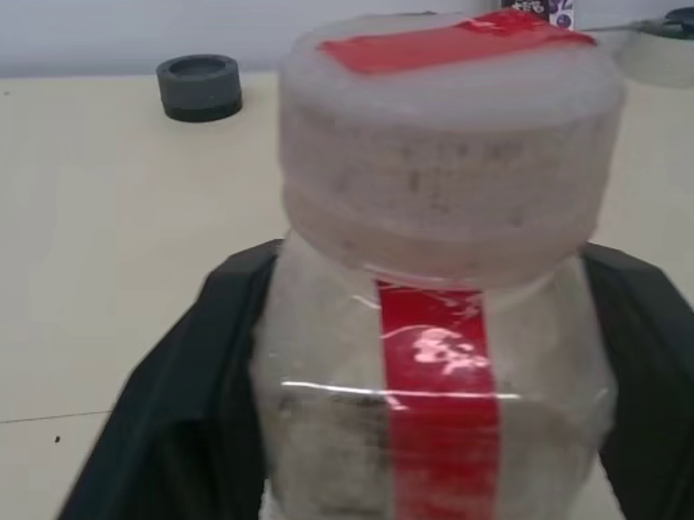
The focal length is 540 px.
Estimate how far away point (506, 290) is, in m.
0.068
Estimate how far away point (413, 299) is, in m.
0.066
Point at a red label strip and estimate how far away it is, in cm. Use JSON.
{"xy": [439, 397], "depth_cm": 6.1}
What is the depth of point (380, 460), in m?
0.064
